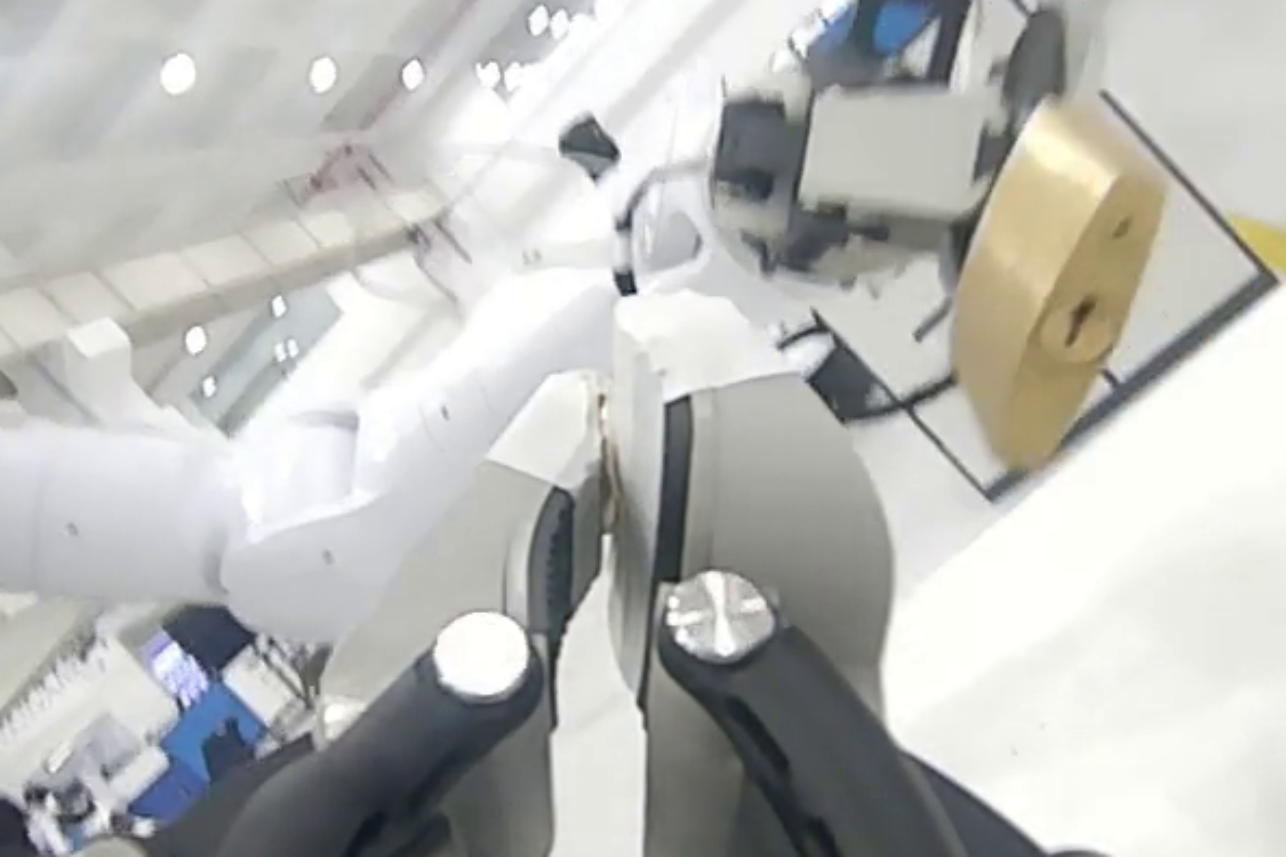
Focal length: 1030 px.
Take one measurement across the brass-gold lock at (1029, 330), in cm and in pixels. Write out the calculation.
Actual size ≈ 5.3 cm
Opposite edges: (987, 449), (1105, 123)
Size in pixels = √((1105 − 987)² + (449 − 123)²) = 347 px
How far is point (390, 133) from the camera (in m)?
6.493
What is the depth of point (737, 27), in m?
5.979
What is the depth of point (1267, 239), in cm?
233.1
